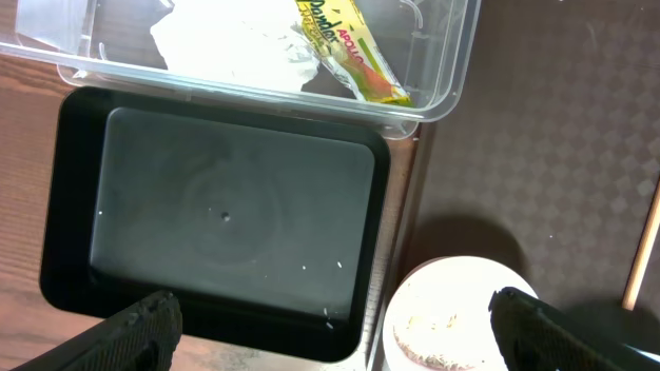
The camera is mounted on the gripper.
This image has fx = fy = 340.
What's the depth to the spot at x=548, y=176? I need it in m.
0.287
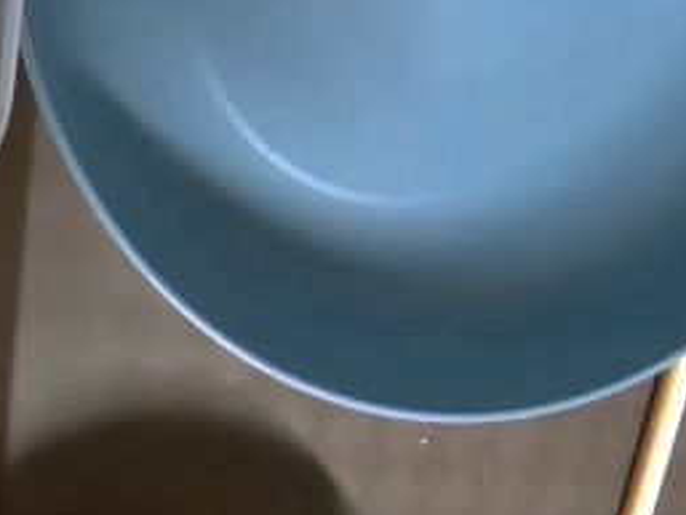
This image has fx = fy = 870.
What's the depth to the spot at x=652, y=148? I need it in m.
0.246
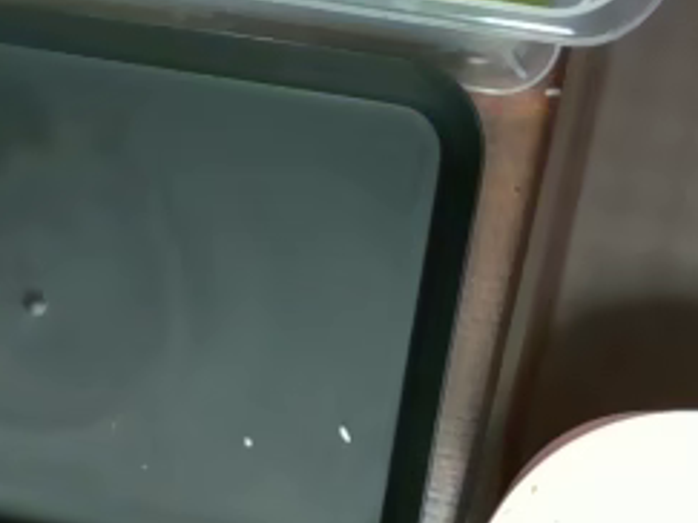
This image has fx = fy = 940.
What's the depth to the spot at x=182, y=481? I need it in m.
0.311
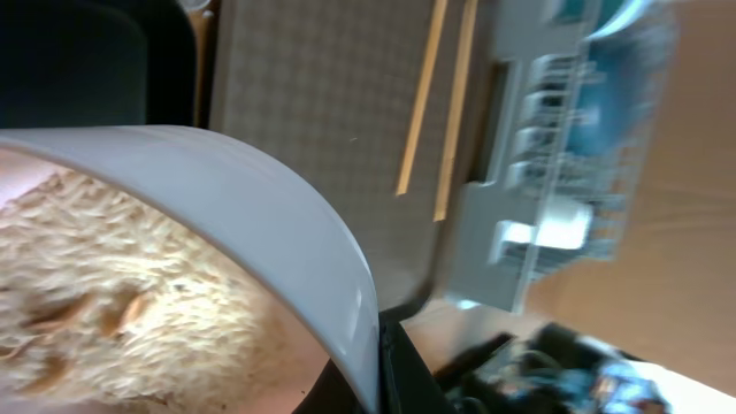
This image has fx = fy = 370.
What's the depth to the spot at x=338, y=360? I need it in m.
0.066
